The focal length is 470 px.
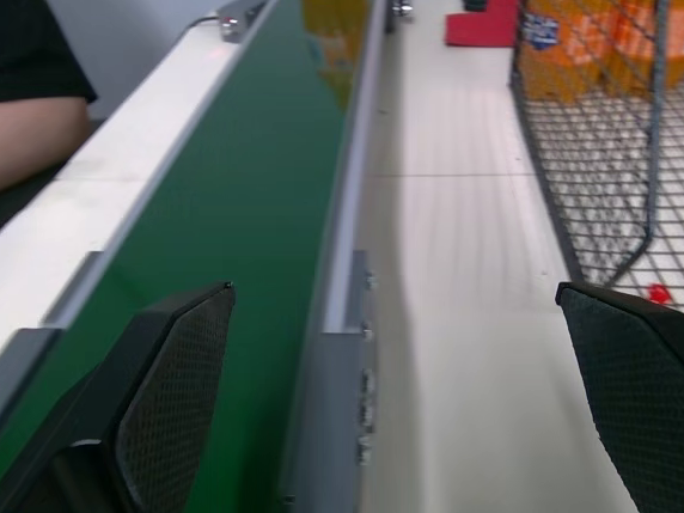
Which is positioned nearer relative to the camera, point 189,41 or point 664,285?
point 664,285

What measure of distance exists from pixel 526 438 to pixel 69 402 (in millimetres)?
169

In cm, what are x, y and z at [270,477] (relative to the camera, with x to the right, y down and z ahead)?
(-1.7, 5.4, 11.6)

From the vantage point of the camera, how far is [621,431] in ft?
0.260

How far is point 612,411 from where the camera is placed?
0.082 m

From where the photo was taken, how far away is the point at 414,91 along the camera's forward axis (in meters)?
0.401

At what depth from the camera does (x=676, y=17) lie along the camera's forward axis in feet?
1.013

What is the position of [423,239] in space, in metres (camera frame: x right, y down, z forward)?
(0.047, -0.010, 0.271)

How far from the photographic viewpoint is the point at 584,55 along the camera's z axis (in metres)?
0.333

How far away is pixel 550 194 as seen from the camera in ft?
0.950

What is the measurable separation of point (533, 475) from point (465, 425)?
30 millimetres

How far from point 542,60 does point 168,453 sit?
0.364 metres

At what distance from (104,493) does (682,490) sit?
0.077 meters

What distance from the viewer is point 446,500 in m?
0.168

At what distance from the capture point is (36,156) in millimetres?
496

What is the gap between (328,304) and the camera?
0.148m

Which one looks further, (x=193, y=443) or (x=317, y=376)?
(x=317, y=376)

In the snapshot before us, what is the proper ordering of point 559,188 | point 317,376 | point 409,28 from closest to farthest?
point 317,376 < point 559,188 < point 409,28

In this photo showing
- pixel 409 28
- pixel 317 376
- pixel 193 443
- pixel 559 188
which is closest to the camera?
pixel 193 443

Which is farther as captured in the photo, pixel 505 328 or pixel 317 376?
pixel 505 328

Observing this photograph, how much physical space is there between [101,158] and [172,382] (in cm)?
38.9

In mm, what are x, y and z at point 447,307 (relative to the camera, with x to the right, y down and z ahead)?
(52, 25, 233)

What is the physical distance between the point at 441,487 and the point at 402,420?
0.097 ft
